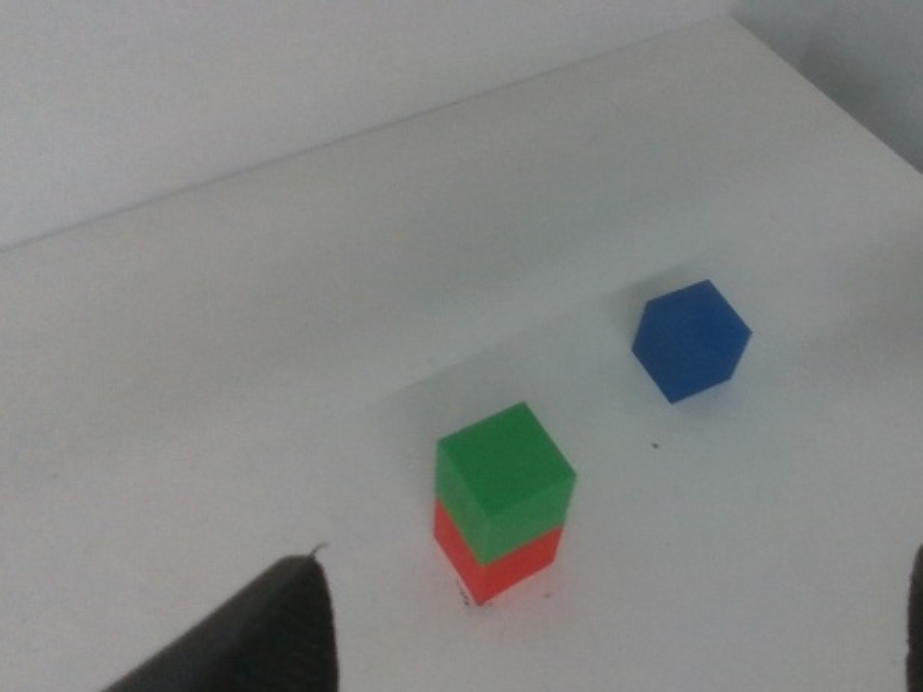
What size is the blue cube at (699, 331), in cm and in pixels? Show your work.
Real size ≈ 6.8 cm
Endpoints: (646, 370), (732, 308)
Size in the image = √((732 − 646)² + (370 − 308)²) = 106 px
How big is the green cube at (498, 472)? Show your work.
Real size ≈ 6.7 cm
Endpoints: (473, 424), (534, 538)
Size in the image = √((534 − 473)² + (538 − 424)²) = 129 px
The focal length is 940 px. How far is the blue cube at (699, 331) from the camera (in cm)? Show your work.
Depth = focal length × real size ÷ size in the image = 940 × 6.8 ÷ 106 = 60.3 cm
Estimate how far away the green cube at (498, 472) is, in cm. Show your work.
Depth = focal length × real size ÷ size in the image = 940 × 6.7 ÷ 129 = 48.8 cm
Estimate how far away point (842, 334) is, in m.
0.66
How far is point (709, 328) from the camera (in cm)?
58.5
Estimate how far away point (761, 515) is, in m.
0.57
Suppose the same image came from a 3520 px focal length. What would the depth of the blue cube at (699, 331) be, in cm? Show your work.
Depth = focal length × real size ÷ size in the image = 3520 × 6.8 ÷ 106 = 225.8 cm
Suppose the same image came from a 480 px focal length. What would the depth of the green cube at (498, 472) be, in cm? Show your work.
Depth = focal length × real size ÷ size in the image = 480 × 6.7 ÷ 129 = 24.9 cm
